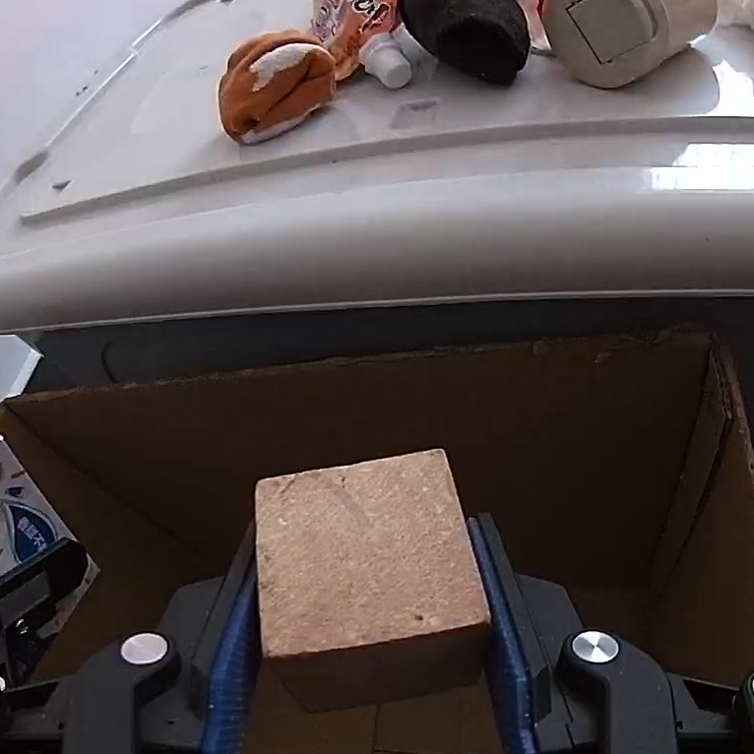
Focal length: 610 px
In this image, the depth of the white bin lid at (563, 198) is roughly 17.3 cm.
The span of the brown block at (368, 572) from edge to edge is 3.5 cm.
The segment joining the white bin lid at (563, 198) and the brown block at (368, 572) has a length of 13.2 cm.
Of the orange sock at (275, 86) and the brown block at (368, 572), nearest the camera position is the brown block.
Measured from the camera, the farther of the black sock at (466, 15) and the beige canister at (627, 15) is the black sock.
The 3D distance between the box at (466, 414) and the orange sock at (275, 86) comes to 16.5 cm.
